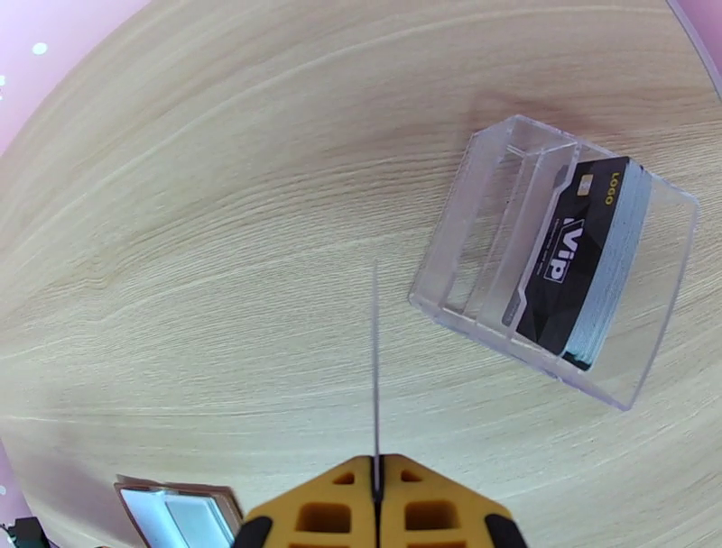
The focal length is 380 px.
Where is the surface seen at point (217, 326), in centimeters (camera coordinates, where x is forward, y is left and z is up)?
(23.6, 10.3, -2.9)

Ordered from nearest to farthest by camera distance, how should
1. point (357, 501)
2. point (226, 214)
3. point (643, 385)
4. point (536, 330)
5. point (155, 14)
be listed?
point (357, 501), point (536, 330), point (643, 385), point (226, 214), point (155, 14)

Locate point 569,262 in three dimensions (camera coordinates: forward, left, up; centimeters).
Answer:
(14.5, -8.3, 0.9)

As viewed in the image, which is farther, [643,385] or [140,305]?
[140,305]

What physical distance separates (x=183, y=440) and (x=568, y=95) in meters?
0.362

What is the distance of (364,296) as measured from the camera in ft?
0.708

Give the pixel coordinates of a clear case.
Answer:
(487, 270)

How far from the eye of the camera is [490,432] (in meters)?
0.202

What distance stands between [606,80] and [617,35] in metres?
0.051

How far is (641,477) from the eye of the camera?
179mm

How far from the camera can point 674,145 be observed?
173 mm

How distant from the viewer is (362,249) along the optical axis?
0.216 m

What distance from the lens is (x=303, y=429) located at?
0.739ft

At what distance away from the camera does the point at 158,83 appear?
250 millimetres

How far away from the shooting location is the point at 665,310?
178mm

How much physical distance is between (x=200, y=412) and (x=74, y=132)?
0.326 m

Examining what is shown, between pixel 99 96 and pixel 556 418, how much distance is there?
0.482 metres

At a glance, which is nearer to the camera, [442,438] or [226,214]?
[442,438]
